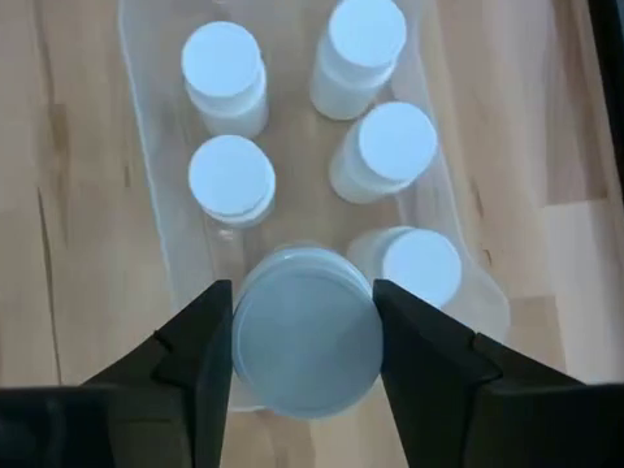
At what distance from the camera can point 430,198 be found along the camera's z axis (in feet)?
0.883

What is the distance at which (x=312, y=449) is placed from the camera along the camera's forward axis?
252 millimetres

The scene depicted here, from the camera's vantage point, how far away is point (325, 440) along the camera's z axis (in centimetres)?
25.3

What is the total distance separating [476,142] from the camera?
10.81 inches

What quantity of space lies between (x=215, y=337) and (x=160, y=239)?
0.622 feet

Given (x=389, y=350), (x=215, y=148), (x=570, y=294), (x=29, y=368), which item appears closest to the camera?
(x=389, y=350)

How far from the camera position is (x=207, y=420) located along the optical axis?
7.6 centimetres

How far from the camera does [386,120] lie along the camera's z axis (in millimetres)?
194

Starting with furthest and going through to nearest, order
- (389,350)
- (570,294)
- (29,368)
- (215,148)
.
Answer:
(570,294)
(29,368)
(215,148)
(389,350)

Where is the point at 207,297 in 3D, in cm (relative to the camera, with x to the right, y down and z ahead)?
(-2.3, 1.4, 9.3)

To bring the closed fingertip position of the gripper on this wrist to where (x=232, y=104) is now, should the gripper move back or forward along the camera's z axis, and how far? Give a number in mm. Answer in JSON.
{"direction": "forward", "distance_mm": 87}

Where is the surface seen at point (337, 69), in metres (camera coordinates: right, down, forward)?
(0.012, -0.078, 0.203)

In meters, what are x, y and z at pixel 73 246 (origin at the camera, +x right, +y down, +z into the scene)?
(-0.145, 0.008, 0.245)

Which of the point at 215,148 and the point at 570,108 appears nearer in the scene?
the point at 215,148

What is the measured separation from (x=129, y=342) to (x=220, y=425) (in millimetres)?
182

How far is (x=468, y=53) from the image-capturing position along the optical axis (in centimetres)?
27.9

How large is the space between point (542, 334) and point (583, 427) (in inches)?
9.96

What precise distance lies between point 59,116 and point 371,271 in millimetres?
211

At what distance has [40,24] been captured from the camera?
0.825 feet

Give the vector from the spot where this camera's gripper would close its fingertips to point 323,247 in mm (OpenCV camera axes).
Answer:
(6, -10, 150)

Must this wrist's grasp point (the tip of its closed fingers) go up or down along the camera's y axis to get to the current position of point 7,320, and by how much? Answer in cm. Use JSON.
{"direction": "down", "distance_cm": 3.4}

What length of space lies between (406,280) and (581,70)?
0.203 metres

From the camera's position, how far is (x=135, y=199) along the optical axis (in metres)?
0.251

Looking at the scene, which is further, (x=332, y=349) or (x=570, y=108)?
(x=570, y=108)

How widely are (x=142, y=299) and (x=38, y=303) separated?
0.063 m

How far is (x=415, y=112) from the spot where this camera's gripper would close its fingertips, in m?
0.121

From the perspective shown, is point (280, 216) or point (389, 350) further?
point (280, 216)
